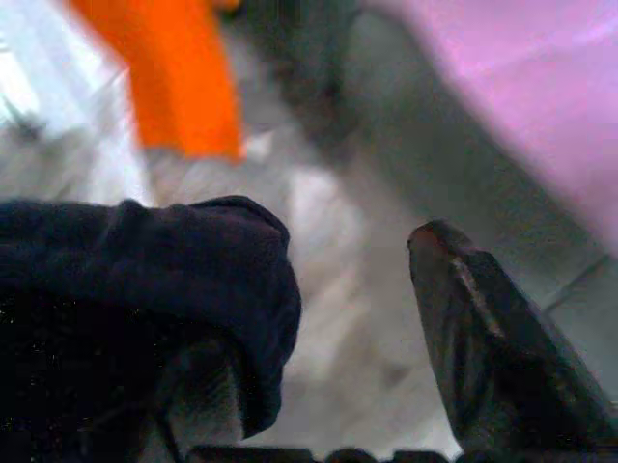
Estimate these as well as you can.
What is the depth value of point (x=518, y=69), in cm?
Estimated at 51.3 centimetres.
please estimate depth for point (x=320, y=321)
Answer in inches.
Estimated at 31.3 inches.
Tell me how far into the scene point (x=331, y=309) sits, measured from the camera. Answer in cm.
Depth: 80.7 centimetres.
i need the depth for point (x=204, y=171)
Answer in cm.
That's 99.1 centimetres.
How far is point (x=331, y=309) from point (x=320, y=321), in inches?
Best guess: 1.4 inches.
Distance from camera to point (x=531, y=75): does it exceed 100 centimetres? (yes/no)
No
